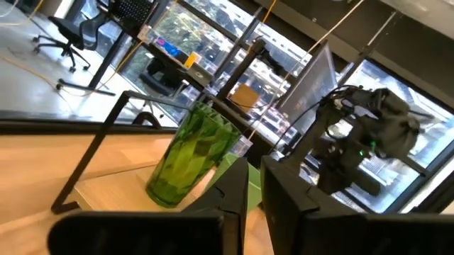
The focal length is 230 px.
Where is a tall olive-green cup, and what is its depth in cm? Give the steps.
Location: (191, 153)
Edges: (153, 200), (222, 115)
Size in pixels = √((222 − 153)² + (200 − 115)²) = 109 px
True size ≈ 17.5 cm
Depth = focal length × true size / size in pixels = 230 × 17.5 / 109 = 36.9 cm
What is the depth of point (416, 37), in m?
2.93
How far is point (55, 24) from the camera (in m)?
2.85
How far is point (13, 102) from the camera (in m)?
1.82
